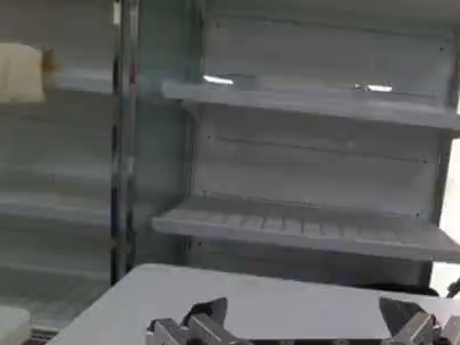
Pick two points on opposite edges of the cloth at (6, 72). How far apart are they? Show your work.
True size ≈ 14.7 cm
Edges: (6, 43), (6, 102)
Size in the image = 102 - 43 = 59 px
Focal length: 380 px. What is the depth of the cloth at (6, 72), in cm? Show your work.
Depth = focal length * true size / size in the image = 380 * 14.7 / 59 = 94.7 cm
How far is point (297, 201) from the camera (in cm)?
139.0
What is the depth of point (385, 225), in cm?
124.7
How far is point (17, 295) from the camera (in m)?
1.287
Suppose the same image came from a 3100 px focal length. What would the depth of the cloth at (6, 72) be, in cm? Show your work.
Depth = focal length * true size / size in the image = 3100 * 14.7 / 59 = 772.4 cm
